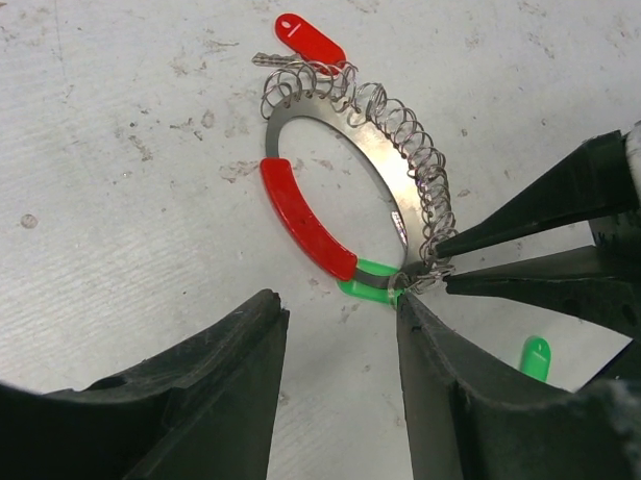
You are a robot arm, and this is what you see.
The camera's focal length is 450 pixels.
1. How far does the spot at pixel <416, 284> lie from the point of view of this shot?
approximately 10.6 inches
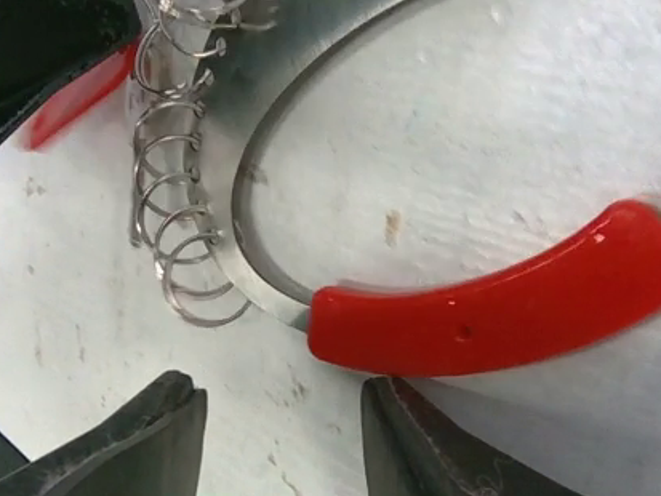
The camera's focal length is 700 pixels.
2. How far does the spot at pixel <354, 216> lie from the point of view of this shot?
approximately 5.9 inches
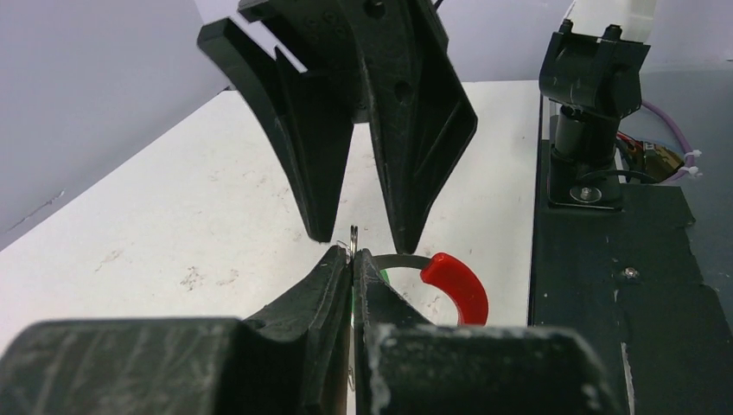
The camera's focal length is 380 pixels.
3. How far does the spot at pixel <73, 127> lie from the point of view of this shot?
approximately 25.1 inches
